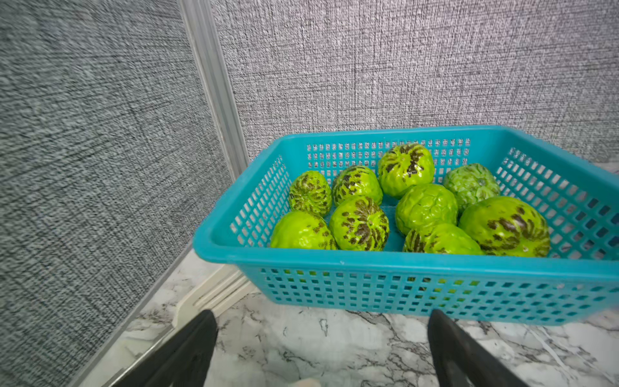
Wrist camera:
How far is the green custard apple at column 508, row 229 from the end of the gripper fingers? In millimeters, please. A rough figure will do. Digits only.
200
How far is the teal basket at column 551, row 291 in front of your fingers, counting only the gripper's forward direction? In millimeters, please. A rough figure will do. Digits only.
42
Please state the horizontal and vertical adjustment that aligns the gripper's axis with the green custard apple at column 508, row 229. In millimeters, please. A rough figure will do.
right 172 / down 24
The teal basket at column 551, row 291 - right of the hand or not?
yes
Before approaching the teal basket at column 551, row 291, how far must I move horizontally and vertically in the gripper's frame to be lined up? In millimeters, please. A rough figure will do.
right 160 / down 32
